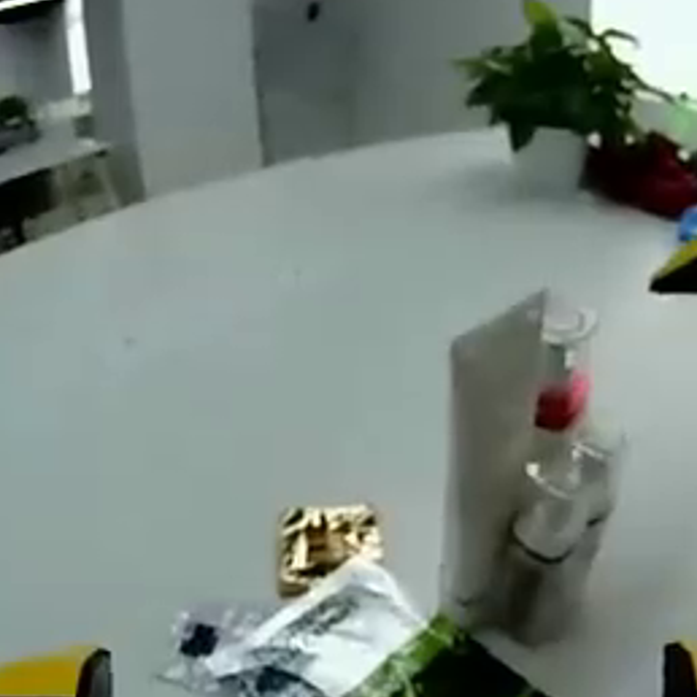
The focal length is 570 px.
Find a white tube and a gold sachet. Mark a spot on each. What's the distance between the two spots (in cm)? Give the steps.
White tube: pixel (490, 452), depth ~ 21.7 cm
Gold sachet: pixel (325, 541), depth ~ 35.2 cm
Gap in the image plane ~ 9.9 cm
Depth gap = 35.2 - 21.7 = 13.5 cm
Distance = sqrt(gap in the image plane**2 + depth gap**2) = sqrt(9.9**2 + 13.5**2) = 16.7 cm
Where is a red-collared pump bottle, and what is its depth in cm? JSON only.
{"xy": [552, 452], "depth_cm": 24.4}
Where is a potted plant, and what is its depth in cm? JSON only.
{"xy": [557, 74], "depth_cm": 88.3}
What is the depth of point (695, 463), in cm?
39.5
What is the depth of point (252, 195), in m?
1.033
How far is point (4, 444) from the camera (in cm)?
44.3
